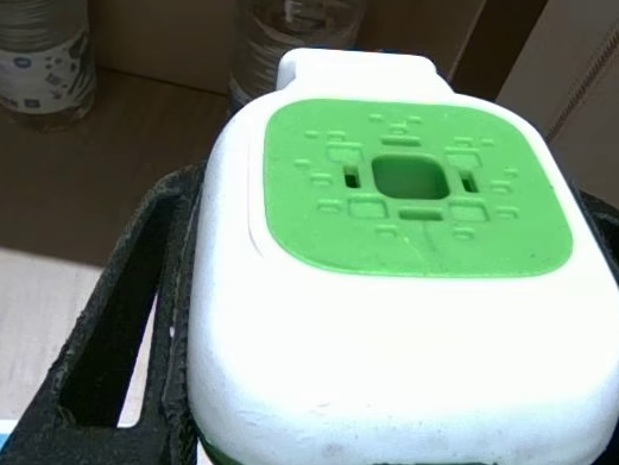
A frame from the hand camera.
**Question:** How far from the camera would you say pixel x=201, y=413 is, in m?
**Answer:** 0.08 metres.

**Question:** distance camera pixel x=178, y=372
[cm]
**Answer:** 8 centimetres.

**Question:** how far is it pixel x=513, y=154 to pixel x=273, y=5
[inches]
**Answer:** 13 inches.

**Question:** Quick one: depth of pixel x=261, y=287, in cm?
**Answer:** 7 centimetres.

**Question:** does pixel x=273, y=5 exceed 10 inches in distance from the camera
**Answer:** Yes.

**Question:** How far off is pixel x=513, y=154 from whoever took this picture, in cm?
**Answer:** 9 centimetres.

